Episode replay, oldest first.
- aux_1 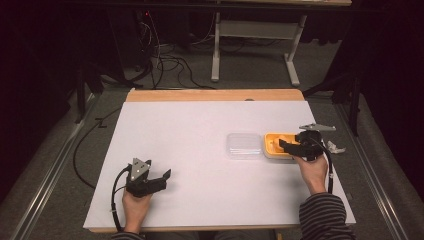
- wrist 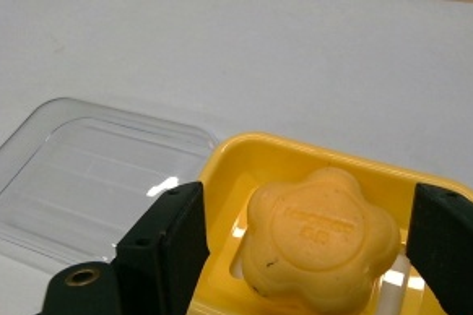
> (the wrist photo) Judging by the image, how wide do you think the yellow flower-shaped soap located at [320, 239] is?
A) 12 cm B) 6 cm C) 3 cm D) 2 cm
B) 6 cm
